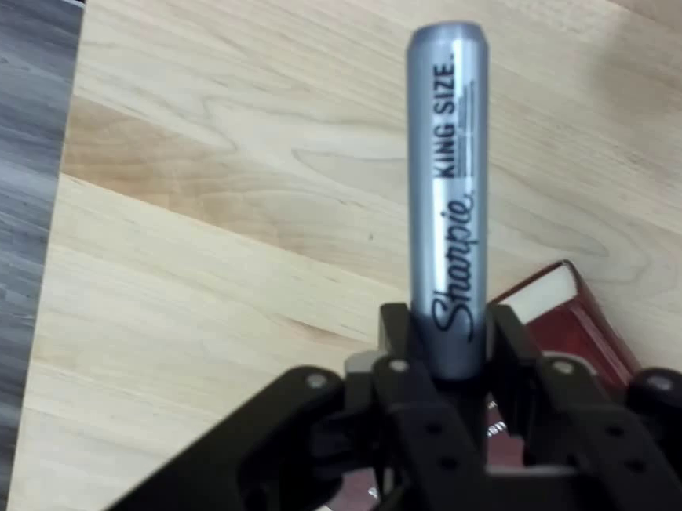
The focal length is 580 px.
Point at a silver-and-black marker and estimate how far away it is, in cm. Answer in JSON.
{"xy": [447, 49], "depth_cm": 13.6}
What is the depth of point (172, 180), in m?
0.30
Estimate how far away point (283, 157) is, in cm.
29.3
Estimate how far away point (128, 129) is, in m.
0.29
